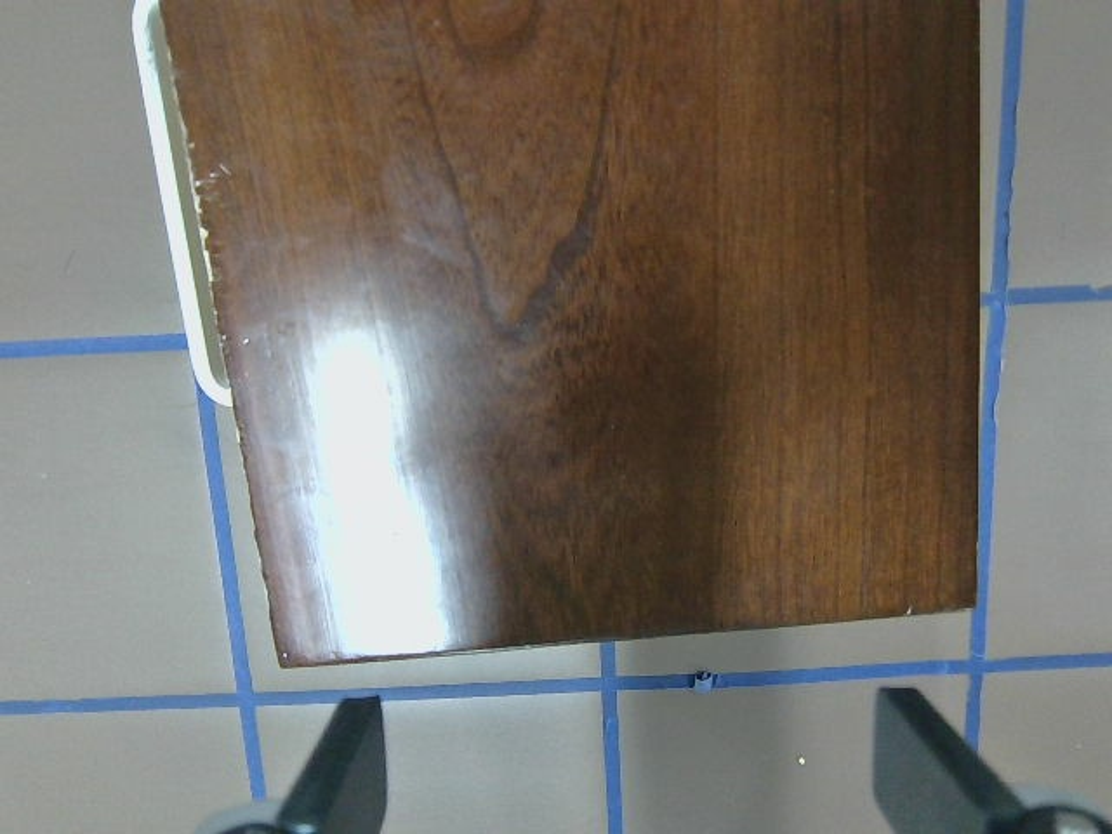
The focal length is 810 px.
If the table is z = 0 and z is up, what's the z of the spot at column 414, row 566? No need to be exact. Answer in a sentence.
Relative to the table, the height of the spot at column 414, row 566 is 0 in.
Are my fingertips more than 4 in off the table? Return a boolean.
True
